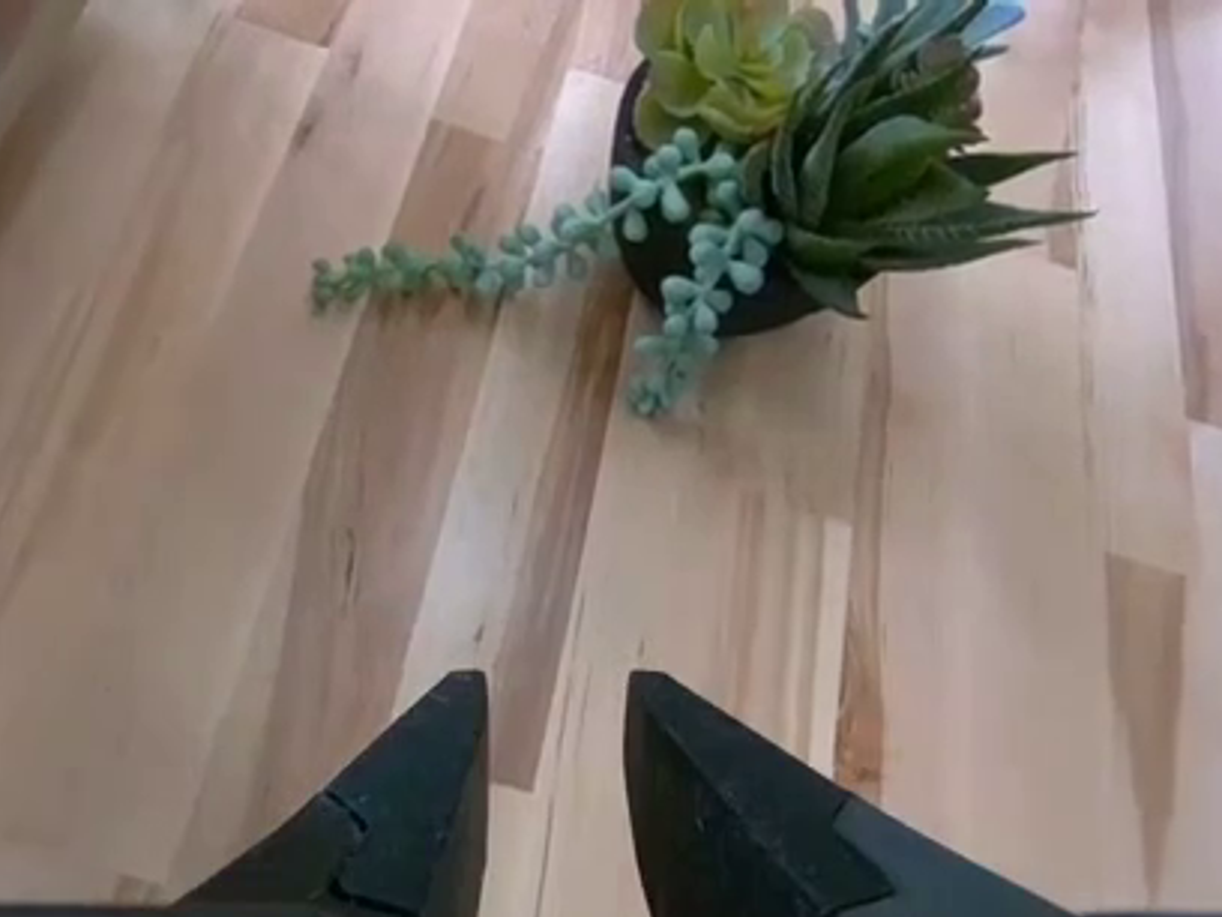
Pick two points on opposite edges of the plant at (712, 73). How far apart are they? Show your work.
Real size ≈ 4.7 cm
Edge pixels: (648, 73), (807, 73)
Size in the image = 807 - 648 = 159 px
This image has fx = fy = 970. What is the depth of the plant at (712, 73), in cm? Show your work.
Distance = focal length × real size / size in the image = 970 × 4.7 / 159 = 28.7 cm
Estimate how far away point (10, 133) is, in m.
0.323
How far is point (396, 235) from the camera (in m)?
0.336
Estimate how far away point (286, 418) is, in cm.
30.2
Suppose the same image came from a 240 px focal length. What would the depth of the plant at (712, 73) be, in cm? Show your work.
Distance = focal length × real size / size in the image = 240 × 4.7 / 159 = 7.1 cm
